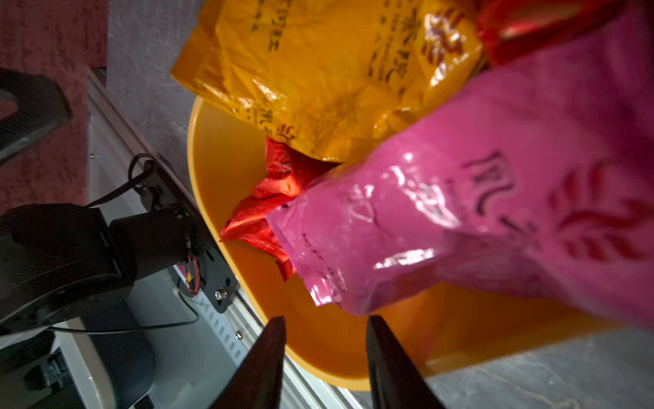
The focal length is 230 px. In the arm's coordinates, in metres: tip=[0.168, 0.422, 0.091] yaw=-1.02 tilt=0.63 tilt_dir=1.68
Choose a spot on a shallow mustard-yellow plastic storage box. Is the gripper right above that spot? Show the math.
Shallow mustard-yellow plastic storage box: pixel (455, 327)
Going straight down, the gripper lands at: (385, 261)
Gap right in the image: about 0.045 m
Gap up in the image: about 0.009 m, after correcting for the viewing angle (in raw pixels, the point is below the landing spot)
Image right, in the arm's axes = (cos(yaw), sin(yaw)) = (cos(-1.02), sin(-1.02)) = (0.523, -0.852)
Image up, in the arm's axes = (-sin(yaw), cos(yaw)) = (0.852, 0.523)
Move = gap right * image right + gap up * image up = 0.045 * (0.523, -0.852) + 0.009 * (0.852, 0.523) = (0.031, -0.034) m
Target = tip + move = (0.168, 0.422) + (0.031, -0.034) = (0.199, 0.388) m
Length of the move = sqrt(0.031^2 + (-0.034)^2) = 0.046 m
Lined up (within 0.02 m)? 0.046 >= 0.02, so no
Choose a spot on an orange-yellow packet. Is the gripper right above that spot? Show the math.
Orange-yellow packet: pixel (332, 73)
Going straight down, the gripper lands at: (385, 261)
Gap right in the image: about 0.002 m
Gap up in the image: about 0.091 m
Image right, in the arm's axes = (cos(yaw), sin(yaw)) = (cos(-1.02), sin(-1.02)) = (0.523, -0.852)
Image up, in the arm's axes = (-sin(yaw), cos(yaw)) = (0.852, 0.523)
Move = gap right * image right + gap up * image up = 0.002 * (0.523, -0.852) + 0.091 * (0.852, 0.523) = (0.079, 0.046) m
Target = tip + move = (0.168, 0.422) + (0.079, 0.046) = (0.247, 0.468) m
Length of the move = sqrt(0.079^2 + 0.046^2) = 0.091 m
Lined up (within 0.02 m)? 0.091 >= 0.02, so no
